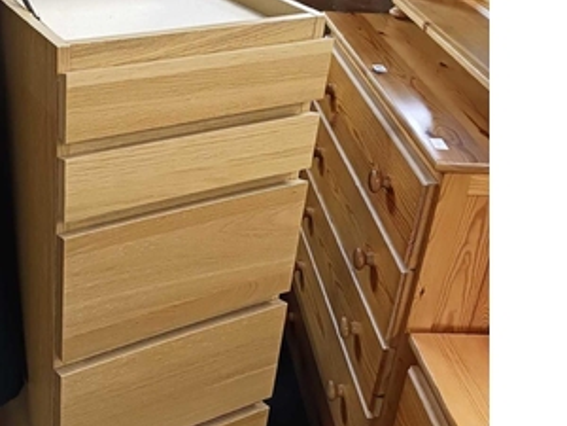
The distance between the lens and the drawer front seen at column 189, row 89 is 1.37m.
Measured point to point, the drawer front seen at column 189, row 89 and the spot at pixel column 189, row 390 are 0.52m apart.
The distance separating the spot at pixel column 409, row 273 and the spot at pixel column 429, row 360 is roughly 0.14m.
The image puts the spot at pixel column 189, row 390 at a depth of 1.63m.
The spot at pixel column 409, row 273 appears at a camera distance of 1.63m.
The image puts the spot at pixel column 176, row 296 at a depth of 1.52m.
